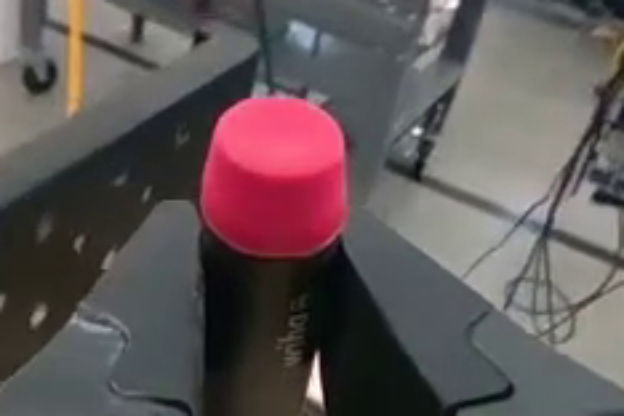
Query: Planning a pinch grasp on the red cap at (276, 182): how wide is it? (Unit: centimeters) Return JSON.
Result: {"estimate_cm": 1.5}
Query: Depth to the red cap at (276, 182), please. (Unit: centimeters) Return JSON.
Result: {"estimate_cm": 8.6}
